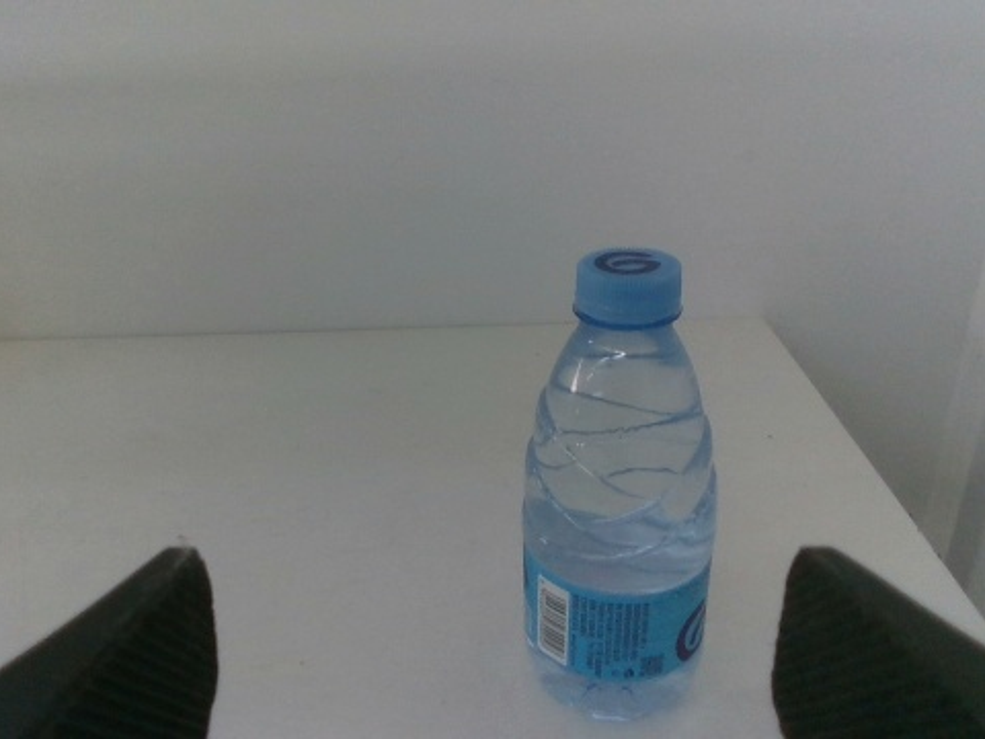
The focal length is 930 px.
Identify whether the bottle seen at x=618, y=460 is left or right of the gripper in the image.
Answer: Right
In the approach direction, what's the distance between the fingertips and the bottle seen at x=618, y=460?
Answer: 15.0 cm
